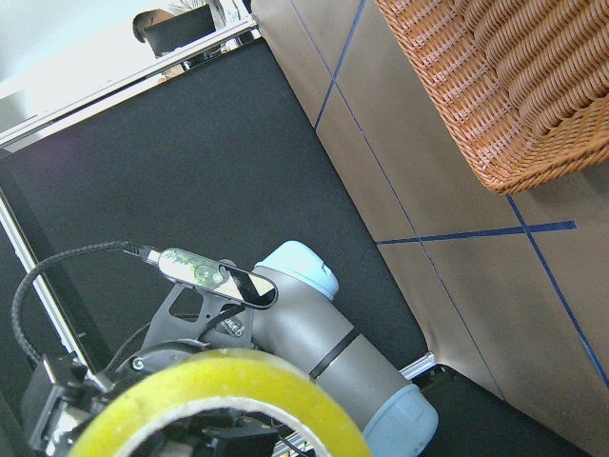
> distance point column 337, row 222 and point column 331, row 194
Answer in cm. Tell me briefly.
Roughly 9 cm in a straight line.
> distance point column 248, row 340 and point column 537, row 54
Answer in cm. Tell me briefly.
Roughly 36 cm in a straight line.
> distance point column 178, row 228 and point column 348, row 228
Answer in cm. Tell me briefly.
Roughly 53 cm in a straight line.
> Is point column 178, row 228 less than 330 cm out from the lens? Return a boolean.
true
